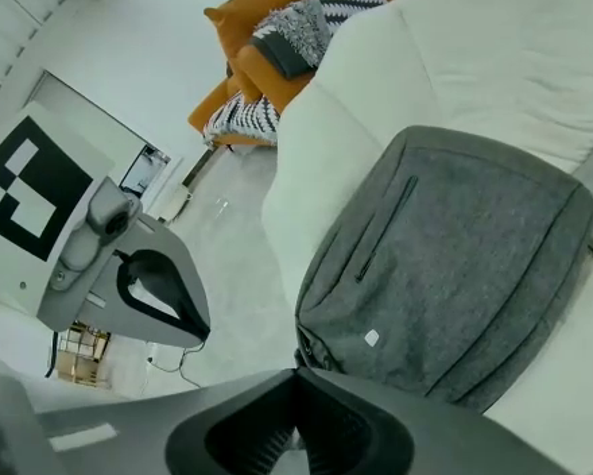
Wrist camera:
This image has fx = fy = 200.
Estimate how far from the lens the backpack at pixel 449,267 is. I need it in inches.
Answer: 7.1 inches.
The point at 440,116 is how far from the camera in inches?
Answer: Roughly 13.0 inches.
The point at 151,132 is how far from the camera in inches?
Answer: 91.3 inches from the camera.
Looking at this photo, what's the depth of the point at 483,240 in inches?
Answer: It's about 6.3 inches away.
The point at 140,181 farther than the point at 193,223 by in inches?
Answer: It's 36.8 inches deeper.
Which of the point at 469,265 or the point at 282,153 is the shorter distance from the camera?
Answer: The point at 469,265 sits closer.
